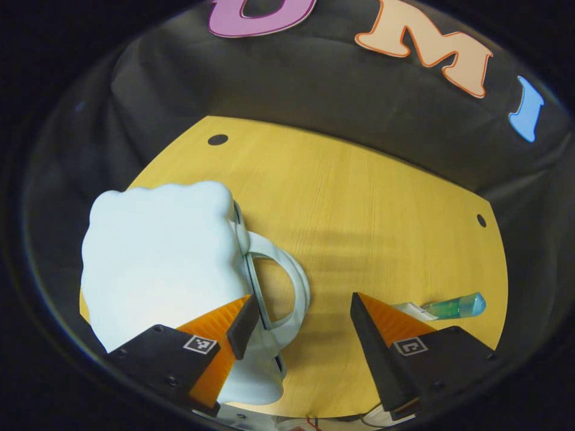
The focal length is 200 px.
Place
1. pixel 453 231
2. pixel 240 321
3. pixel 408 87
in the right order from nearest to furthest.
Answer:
pixel 240 321, pixel 408 87, pixel 453 231

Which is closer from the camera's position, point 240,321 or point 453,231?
point 240,321

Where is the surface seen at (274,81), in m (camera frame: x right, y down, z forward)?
(-0.046, -0.379, 0.368)

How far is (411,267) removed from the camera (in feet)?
0.982

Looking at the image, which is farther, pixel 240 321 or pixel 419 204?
pixel 419 204

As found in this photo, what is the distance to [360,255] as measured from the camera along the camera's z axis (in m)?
0.312

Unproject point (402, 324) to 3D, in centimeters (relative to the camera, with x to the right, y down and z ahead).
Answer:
(6.5, 7.3, 8.0)

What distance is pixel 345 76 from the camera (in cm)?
30.4

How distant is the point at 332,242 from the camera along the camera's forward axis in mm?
323

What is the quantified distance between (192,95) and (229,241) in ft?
1.939

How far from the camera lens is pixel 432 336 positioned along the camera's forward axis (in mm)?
54

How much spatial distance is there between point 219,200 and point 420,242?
38.7 cm

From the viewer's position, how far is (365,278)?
0.288m

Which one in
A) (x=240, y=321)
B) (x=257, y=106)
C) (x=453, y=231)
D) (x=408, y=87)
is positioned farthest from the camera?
(x=257, y=106)

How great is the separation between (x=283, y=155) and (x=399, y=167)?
1.073ft

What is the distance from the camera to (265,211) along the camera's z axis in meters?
0.349

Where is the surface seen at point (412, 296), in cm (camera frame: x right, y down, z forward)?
(22.6, 17.0, 26.6)

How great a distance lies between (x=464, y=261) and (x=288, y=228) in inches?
17.34

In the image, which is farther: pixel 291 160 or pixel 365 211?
pixel 291 160

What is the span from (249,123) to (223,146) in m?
0.143

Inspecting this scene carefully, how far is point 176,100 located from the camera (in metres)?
0.459

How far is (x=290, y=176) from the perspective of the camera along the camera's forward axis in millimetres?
403

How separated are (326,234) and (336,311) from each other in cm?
15.2
